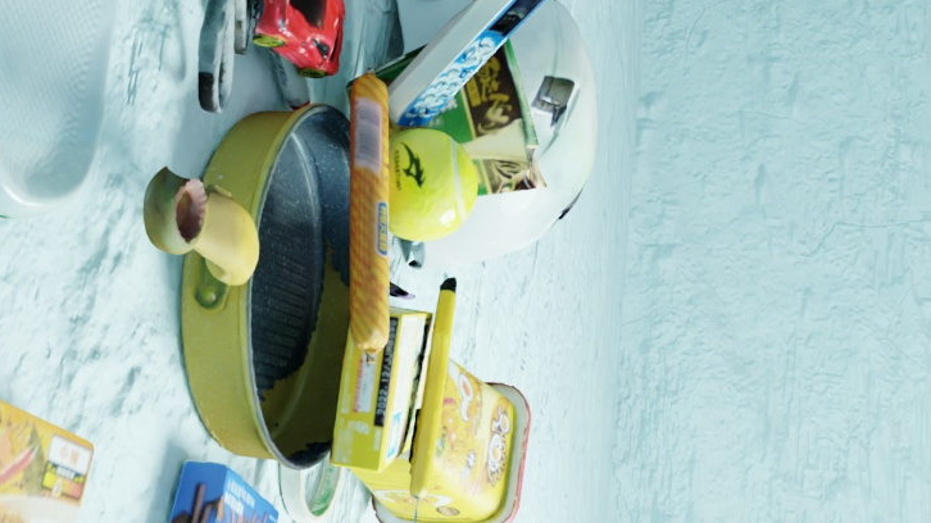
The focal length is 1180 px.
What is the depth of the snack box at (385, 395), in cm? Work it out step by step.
Endpoints: (392, 308), (367, 470)
Actual size ≈ 9.7 cm
Apparent size = √((392 − 367)² + (470 − 308)²) = 164 px
Distance = focal length × actual size / apparent size = 1180 × 9.7 / 164 = 69.8 cm
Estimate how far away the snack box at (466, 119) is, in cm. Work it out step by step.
Endpoints: (504, 45), (541, 187)
Actual size ≈ 9.3 cm
Apparent size = √((541 − 504)² + (187 − 45)²) = 147 px
Distance = focal length × actual size / apparent size = 1180 × 9.3 / 147 = 74.7 cm
